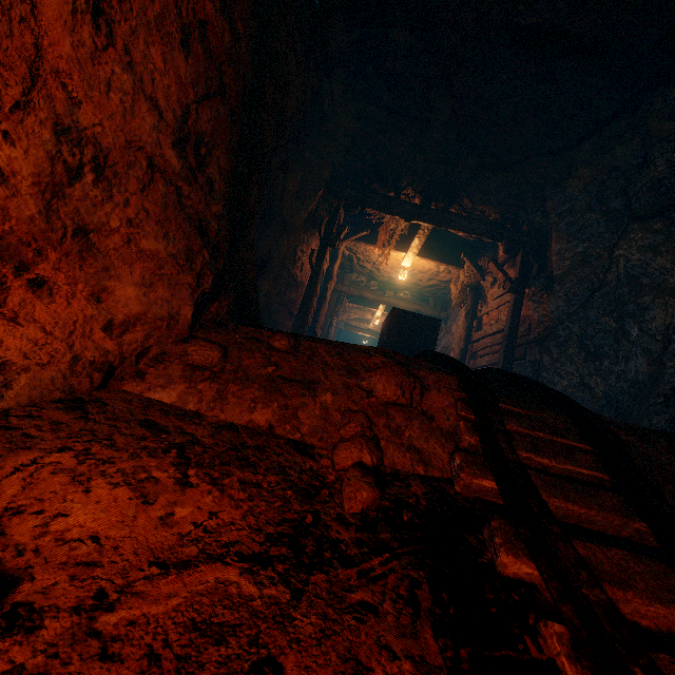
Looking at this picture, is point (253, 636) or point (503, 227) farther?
point (503, 227)

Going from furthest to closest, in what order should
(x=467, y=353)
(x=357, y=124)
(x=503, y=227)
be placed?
(x=467, y=353) → (x=503, y=227) → (x=357, y=124)

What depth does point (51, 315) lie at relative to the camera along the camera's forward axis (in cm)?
161

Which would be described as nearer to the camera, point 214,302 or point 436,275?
point 214,302

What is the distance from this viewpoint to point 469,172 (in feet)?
21.9

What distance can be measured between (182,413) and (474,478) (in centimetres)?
151

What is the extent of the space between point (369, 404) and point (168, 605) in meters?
1.36

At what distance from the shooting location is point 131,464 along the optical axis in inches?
53.0

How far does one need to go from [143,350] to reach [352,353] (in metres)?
1.32

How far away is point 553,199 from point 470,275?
3.66 m

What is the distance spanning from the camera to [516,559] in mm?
1206

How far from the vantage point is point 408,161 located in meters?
6.80

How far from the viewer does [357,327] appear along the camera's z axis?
784 inches

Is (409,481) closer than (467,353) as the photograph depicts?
Yes

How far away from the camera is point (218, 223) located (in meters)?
2.46

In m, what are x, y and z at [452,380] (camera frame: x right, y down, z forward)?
(0.82, 0.30, 2.40)

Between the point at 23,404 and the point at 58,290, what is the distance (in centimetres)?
54

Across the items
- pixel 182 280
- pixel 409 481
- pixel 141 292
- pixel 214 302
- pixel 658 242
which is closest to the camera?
pixel 409 481

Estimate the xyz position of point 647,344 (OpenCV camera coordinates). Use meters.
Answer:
(3.99, 0.09, 4.35)

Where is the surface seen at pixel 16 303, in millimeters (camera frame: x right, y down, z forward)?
(-1410, -150, 1481)

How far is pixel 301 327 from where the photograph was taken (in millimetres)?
6879

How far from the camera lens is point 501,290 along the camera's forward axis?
8336 mm

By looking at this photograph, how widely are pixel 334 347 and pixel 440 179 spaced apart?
20.0 feet
